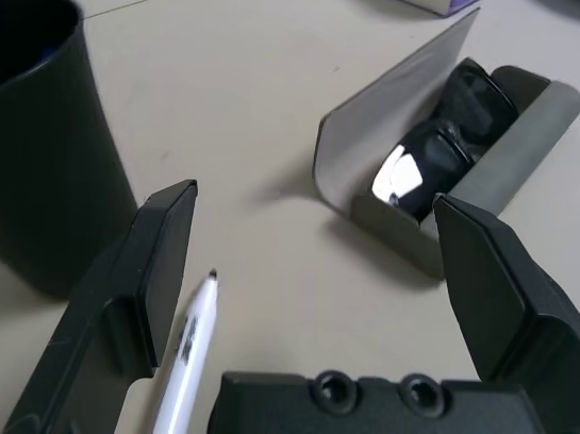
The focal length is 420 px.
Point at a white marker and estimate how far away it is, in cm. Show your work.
Location: (181, 362)
Edge pixels: (178, 350), (205, 358)
Span in pixels = sqrt((205 - 178)^2 + (358 - 350)^2) = 28 px
Actual span: about 1.2 cm
Depth = focal length * actual span / span in pixels = 420 * 1.2 / 28 = 18.0 cm
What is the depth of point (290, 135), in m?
0.279
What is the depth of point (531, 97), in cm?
26.2
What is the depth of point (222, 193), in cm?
24.7
